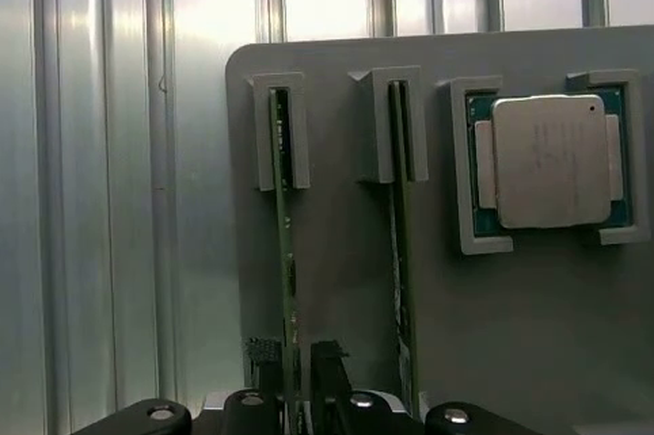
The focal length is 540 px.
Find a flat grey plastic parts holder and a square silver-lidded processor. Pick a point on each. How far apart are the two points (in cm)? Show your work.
Flat grey plastic parts holder: at (342, 235), depth ~ 18.3 cm
Square silver-lidded processor: at (550, 159), depth ~ 17.2 cm
Difference in the image plane ~ 7.1 cm
Depth difference = 18.3 - 17.2 = 1.1 cm
Straight-line distance = sqrt(difference in the image plane**2 + depth difference**2) = sqrt(7.1**2 + 1.1**2) = 7.2 cm
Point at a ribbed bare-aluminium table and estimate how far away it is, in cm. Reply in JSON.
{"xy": [2, 167], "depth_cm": 18.6}
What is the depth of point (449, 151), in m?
0.18
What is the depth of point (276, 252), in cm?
18.3
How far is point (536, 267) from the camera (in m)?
0.19
